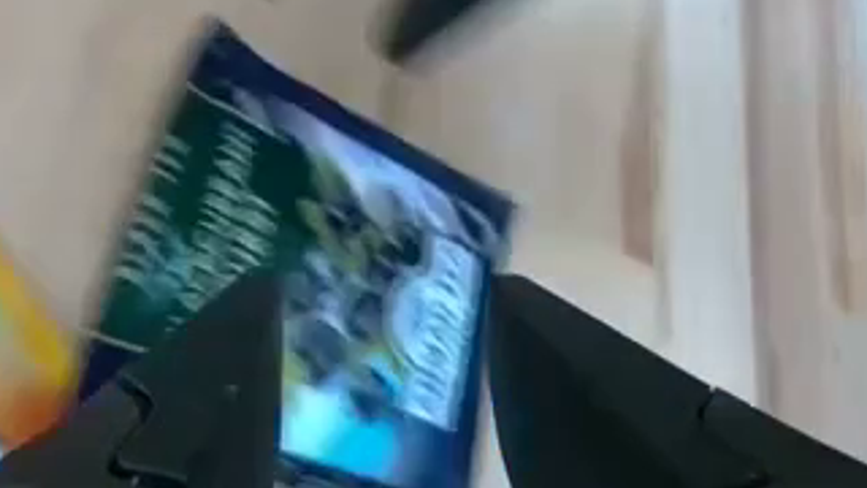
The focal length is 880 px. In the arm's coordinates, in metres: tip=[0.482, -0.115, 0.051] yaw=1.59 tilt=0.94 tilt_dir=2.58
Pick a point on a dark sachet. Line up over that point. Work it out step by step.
Dark sachet: pixel (291, 188)
Spot straight below the gripper: (255, 357)
Gap right in the picture ~ 0.004 m
Gap up in the picture ~ 0.028 m
Picture right, in the arm's axes = (cos(yaw), sin(yaw)) = (cos(1.59), sin(1.59)) = (-0.019, 1.000)
Picture up, in the arm's axes = (-sin(yaw), cos(yaw)) = (-1.000, -0.019)
Move = gap right * picture right + gap up * picture up = 0.004 * (-0.019, 1.000) + 0.028 * (-1.000, -0.019) = (-0.028, 0.003) m
Goal = tip + move = (0.482, -0.115) + (-0.028, 0.003) = (0.454, -0.112) m
Distance to move = sqrt((-0.028)**2 + 0.003**2) = 0.028 m
Already lined up (within 0.02 m)? 0.028 >= 0.02, so no
